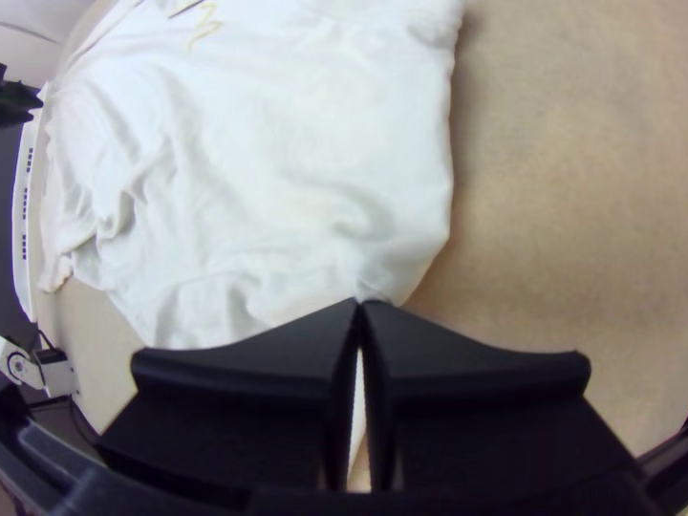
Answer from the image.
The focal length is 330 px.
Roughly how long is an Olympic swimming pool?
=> 50 metres
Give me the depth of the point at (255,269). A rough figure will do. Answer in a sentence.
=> It's about 6 inches away.
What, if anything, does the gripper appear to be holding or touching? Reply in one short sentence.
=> The gripper's closed fingertips appear to be at the edge of the white fabric.
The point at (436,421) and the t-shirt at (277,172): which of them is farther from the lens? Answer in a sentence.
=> The t-shirt at (277,172) is farther.
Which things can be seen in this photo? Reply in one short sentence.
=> A white piece of fabric, a tan surface, a black gripper and some white and dark equipment at the left edge are in view.
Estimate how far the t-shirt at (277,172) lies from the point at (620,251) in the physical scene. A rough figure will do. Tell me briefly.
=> Roughly 6 inches.
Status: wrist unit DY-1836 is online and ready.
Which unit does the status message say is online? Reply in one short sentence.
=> The unit that is online is DY-1836.
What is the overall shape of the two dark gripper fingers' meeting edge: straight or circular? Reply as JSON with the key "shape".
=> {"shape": "straight"}
